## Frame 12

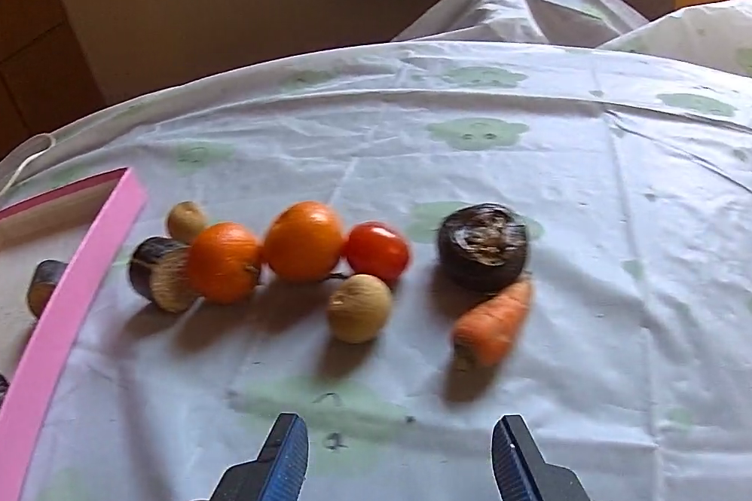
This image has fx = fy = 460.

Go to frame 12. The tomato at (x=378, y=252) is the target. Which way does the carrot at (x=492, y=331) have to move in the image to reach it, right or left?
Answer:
Left
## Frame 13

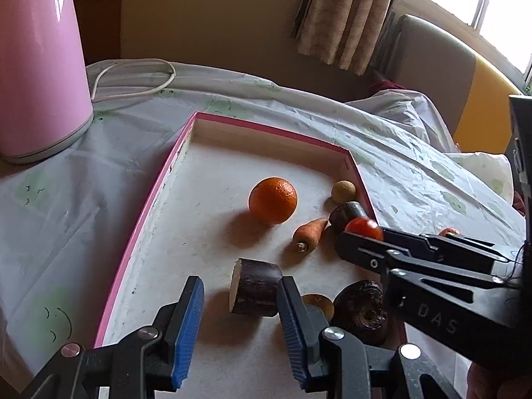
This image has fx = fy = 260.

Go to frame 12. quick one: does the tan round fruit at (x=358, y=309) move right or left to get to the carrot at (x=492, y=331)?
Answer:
Right
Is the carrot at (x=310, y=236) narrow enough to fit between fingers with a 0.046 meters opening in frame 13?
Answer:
Yes
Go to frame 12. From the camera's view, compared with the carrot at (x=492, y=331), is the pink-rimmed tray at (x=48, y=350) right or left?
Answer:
Left
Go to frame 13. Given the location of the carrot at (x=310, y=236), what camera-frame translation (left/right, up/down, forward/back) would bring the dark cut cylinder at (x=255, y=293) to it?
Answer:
0.045 meters to the right, then 0.027 meters up, then 0.055 meters forward
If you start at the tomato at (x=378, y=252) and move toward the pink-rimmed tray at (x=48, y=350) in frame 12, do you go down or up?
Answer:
Down
